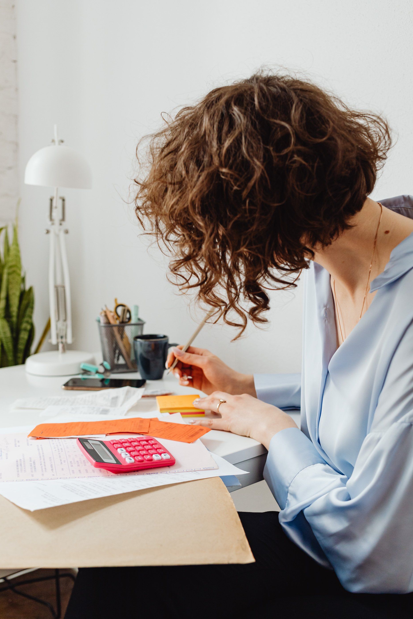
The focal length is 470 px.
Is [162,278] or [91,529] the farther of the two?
[162,278]

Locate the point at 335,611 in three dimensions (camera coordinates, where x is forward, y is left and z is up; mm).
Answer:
(569, -156, -365)

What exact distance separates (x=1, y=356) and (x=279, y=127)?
1.57 m

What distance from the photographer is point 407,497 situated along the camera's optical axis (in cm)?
53

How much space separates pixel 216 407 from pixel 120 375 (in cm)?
48

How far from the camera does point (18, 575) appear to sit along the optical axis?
160 cm

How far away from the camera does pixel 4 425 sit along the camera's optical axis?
34.5 inches

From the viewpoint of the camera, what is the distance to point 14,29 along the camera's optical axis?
1.94 meters

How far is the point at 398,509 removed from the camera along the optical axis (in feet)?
1.76

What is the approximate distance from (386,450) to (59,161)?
1.12m

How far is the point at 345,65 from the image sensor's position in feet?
3.54

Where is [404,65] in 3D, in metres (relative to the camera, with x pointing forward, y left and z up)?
(0.98, -0.41, 0.51)

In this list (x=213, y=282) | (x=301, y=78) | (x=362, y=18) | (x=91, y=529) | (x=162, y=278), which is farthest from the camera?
(x=162, y=278)

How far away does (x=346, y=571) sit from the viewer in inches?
23.2

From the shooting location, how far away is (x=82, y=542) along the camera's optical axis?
1.60ft

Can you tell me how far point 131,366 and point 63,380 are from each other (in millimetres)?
188

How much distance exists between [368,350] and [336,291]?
20 centimetres

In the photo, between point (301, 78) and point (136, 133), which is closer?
point (301, 78)

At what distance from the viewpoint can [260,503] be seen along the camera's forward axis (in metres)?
1.47

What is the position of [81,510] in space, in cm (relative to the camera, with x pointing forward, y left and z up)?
(55, 14, -23)

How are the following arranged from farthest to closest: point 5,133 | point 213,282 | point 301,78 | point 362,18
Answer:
point 5,133, point 362,18, point 301,78, point 213,282

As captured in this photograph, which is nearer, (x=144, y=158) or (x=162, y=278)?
(x=144, y=158)

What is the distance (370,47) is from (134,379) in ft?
3.09
